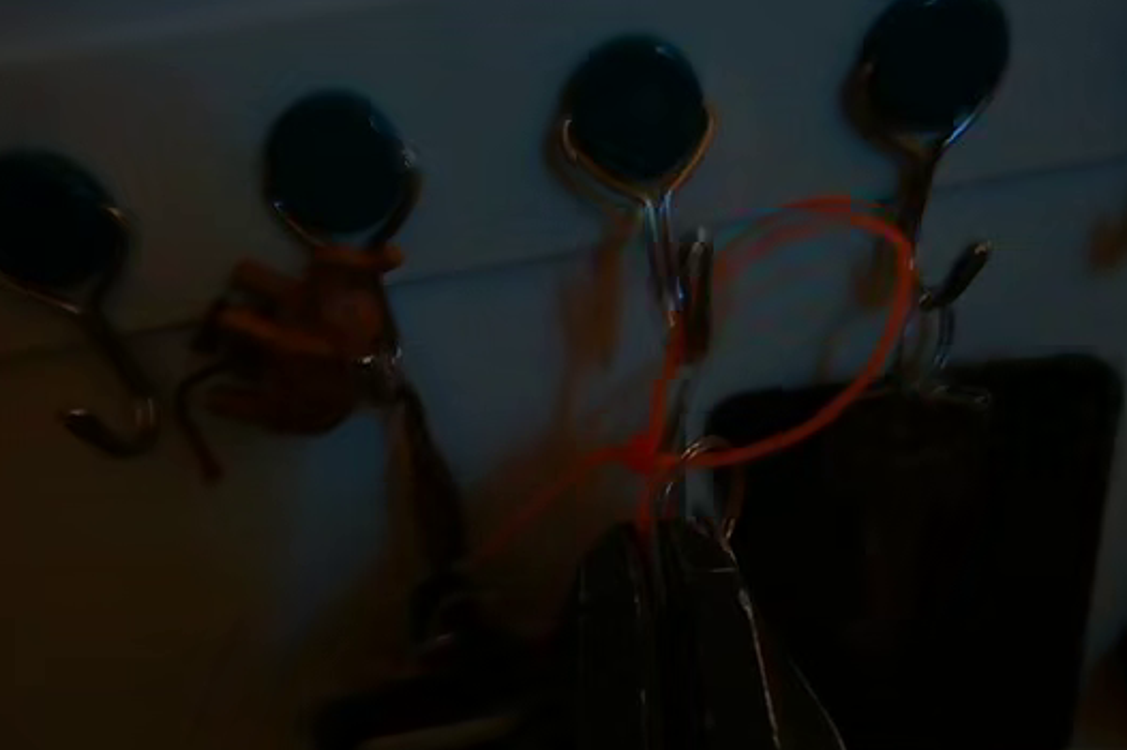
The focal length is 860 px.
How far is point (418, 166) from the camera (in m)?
0.12
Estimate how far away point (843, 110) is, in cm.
11.8
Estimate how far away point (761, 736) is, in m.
0.07
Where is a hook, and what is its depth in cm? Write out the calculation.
Position in the image: (46, 228)
Edges: (6, 153), (156, 440)
Apparent size = √((156 - 6)² + (440 - 153)²) = 324 px
True size ≈ 4.3 cm
Depth = focal length · true size / apparent size = 860 · 4.3 / 324 = 11.4 cm
